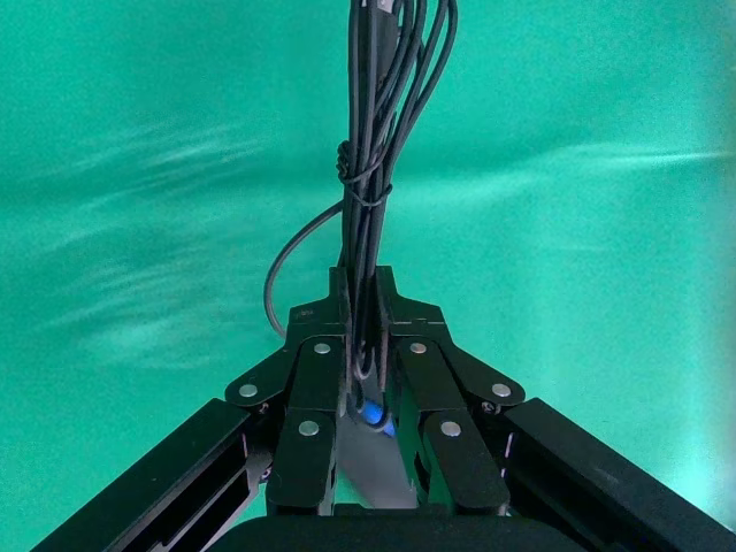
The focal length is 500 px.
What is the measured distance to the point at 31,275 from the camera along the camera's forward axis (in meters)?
0.209

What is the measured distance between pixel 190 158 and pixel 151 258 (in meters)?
0.050

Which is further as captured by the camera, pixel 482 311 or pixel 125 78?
pixel 482 311

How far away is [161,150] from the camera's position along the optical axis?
0.222 metres

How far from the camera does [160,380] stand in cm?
23.6

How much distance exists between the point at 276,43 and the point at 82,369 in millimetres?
175

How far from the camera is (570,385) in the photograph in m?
0.315

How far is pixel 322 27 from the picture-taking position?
0.233 m

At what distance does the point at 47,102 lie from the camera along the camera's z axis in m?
0.201

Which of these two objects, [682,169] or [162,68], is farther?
[682,169]

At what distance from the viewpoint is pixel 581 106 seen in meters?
0.281

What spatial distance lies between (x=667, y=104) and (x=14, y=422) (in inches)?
14.76

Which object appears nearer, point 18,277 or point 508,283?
point 18,277

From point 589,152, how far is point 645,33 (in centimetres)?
6.9

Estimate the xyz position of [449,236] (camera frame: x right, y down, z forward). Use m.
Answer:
(0.044, -0.022, 0.279)

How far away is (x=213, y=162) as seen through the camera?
0.756 feet

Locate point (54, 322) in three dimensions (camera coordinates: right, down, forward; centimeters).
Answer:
(-14.1, 2.1, 21.5)

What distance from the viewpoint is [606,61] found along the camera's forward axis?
0.917ft

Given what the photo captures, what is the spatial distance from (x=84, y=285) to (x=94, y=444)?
0.252 ft

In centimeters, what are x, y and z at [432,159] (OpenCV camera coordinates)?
(3.4, -6.1, 26.7)

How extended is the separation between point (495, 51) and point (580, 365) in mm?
188
